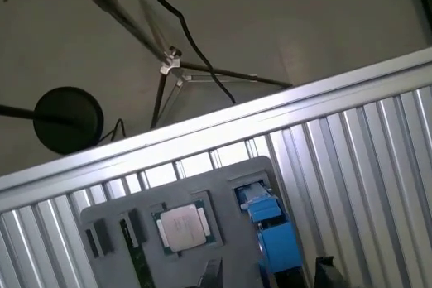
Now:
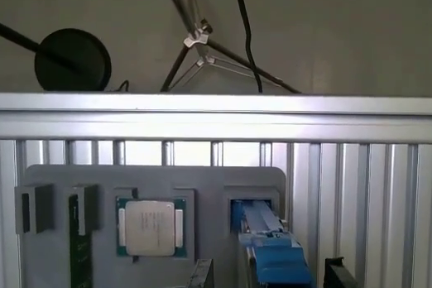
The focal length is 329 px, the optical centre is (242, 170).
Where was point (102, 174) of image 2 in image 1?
[135, 200]
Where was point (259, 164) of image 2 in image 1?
[249, 156]
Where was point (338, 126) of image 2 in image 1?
[299, 110]
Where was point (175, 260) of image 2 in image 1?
[208, 246]
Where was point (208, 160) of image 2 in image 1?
[210, 165]
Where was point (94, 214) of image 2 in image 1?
[140, 230]
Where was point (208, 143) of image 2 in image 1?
[206, 153]
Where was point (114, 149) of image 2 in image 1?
[139, 179]
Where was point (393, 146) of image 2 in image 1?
[345, 112]
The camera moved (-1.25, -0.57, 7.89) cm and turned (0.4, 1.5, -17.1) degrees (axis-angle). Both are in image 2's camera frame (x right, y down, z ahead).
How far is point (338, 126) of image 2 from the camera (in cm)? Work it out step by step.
In image 1: (299, 110)
Lens distortion: small
Without the rotation = (299, 110) rotated by (-0.4, -1.5, 17.1) degrees = (305, 131)
Parallax in x = 305 − 338 = -33 px
Pixels from centre = 305 − 242 = 63 px
Depth = (focal length × move right − pixels from centre × move ahead) ÷ parallax = (329 × (-1.25) − 63 × 7.89) ÷ (-33) = (-411.25 − 497.07) ÷ (-33) = -908.32 ÷ (-33) = 27.5 cm
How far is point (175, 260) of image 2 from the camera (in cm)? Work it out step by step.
In image 1: (208, 246)
Lens distortion: small
Without the rotation = (208, 246) rotated by (-0.4, -1.5, 17.1) degrees = (178, 234)
Parallax in y = 234 − 260 = -26 px
Pixels from centre = 234 − 170 = 64 px
Depth = (focal length × move down − pixels from centre × move ahead) ÷ parallax = (329 × (-0.57) − 64 × 7.89) ÷ (-26) = (-187.53 − 504.96) ÷ (-26) = -692.49 ÷ (-26) = 26.6 cm
